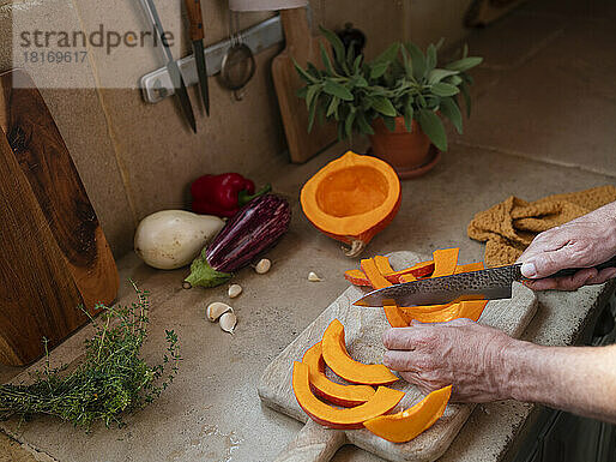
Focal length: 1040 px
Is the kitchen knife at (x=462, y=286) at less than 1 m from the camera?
No

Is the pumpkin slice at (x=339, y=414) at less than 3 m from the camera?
Yes

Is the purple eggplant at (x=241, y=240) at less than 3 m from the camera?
Yes

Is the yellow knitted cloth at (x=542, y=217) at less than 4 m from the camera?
Yes

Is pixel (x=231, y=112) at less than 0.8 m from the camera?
No

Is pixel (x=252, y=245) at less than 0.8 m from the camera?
No

